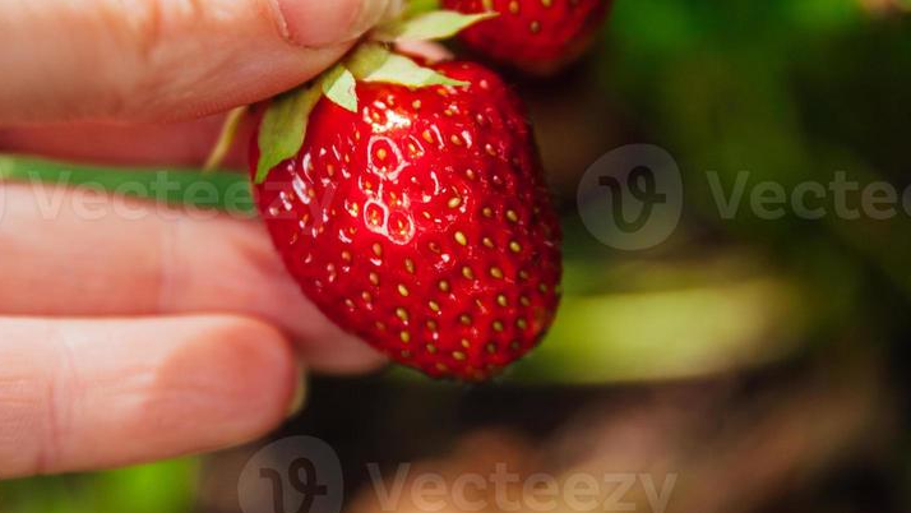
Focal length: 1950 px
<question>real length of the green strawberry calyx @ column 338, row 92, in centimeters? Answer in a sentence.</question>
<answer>End to end, the green strawberry calyx @ column 338, row 92 spans about 2.5 centimeters.</answer>
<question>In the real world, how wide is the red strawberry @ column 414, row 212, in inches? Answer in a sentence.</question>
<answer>In reality, the red strawberry @ column 414, row 212 is 1.1 inches wide.</answer>
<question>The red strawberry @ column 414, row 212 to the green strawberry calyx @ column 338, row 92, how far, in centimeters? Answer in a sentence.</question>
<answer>The distance separating the red strawberry @ column 414, row 212 and the green strawberry calyx @ column 338, row 92 is roughly 1.4 centimeters.</answer>
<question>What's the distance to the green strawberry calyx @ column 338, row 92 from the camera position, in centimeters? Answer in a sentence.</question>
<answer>The range from the camera to the green strawberry calyx @ column 338, row 92 is 19.4 centimeters.</answer>
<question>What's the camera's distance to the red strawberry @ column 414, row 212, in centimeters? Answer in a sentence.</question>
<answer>The distance from the camera to the red strawberry @ column 414, row 212 is 19.4 centimeters.</answer>
